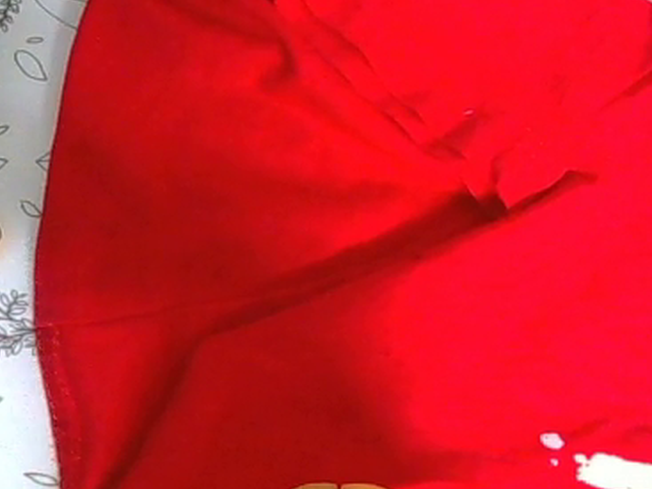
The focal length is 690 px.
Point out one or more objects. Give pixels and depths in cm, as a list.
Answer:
- red cloth [372, 280]: 17.5 cm

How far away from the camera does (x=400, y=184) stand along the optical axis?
0.611ft

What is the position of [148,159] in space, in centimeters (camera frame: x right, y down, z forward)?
(-4.4, -2.1, 17.3)

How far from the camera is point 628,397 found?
0.194m

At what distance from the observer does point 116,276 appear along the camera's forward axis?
0.167 metres

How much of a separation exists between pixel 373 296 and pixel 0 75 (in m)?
0.109

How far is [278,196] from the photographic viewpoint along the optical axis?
0.177 m

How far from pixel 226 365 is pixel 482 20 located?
0.388ft

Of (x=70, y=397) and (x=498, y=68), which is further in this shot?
(x=498, y=68)

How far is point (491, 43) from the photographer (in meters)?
0.196

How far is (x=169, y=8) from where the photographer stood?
17.7 cm

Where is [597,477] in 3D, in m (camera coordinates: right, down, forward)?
(0.075, 0.064, 0.188)

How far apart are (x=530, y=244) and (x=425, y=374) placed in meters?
0.046

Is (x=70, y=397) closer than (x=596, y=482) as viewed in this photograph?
Yes

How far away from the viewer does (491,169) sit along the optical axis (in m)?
0.190

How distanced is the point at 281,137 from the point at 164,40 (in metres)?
0.039

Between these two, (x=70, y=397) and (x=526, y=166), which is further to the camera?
(x=526, y=166)

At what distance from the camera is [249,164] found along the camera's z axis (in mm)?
178
